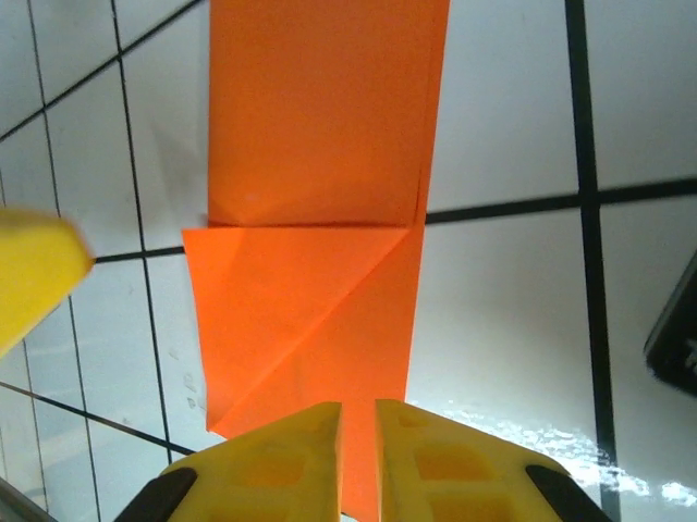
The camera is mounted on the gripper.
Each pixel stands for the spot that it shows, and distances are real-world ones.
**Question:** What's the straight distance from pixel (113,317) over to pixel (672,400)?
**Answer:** 25.5 centimetres

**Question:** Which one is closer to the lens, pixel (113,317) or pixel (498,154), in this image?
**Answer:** pixel (498,154)

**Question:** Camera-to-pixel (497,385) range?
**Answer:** 11.7 centimetres

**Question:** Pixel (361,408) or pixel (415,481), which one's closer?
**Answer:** pixel (415,481)

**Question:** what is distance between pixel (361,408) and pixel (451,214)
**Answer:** 7.2 centimetres

